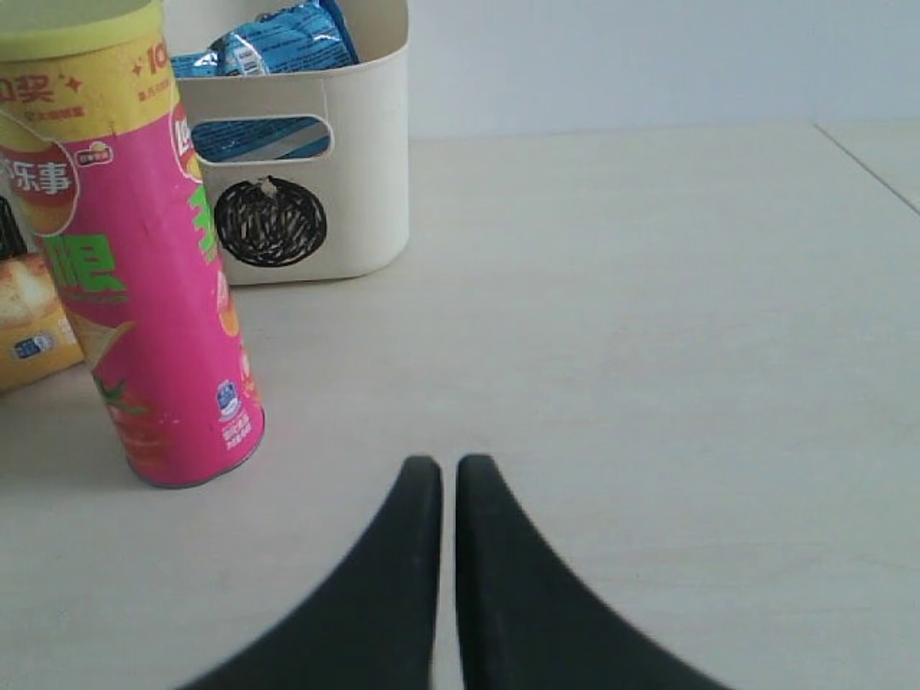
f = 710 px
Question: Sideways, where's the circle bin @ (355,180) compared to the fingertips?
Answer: left by 2.2 inches

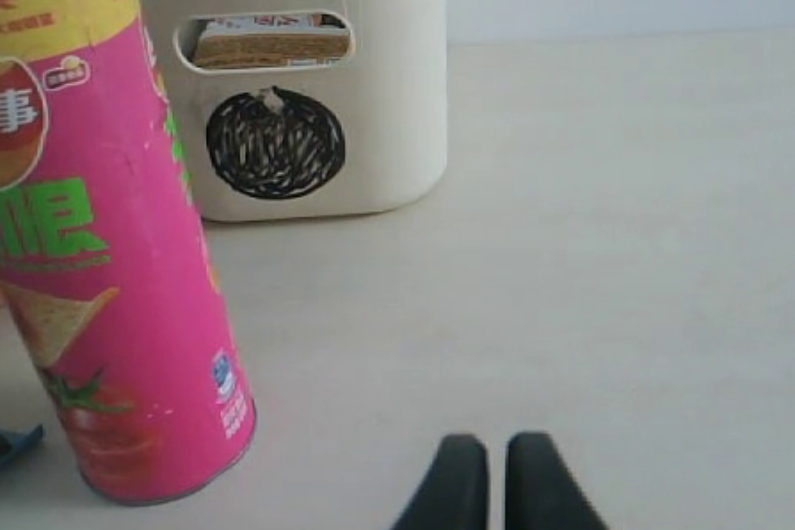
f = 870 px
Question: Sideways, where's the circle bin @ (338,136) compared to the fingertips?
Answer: left by 3.1 inches

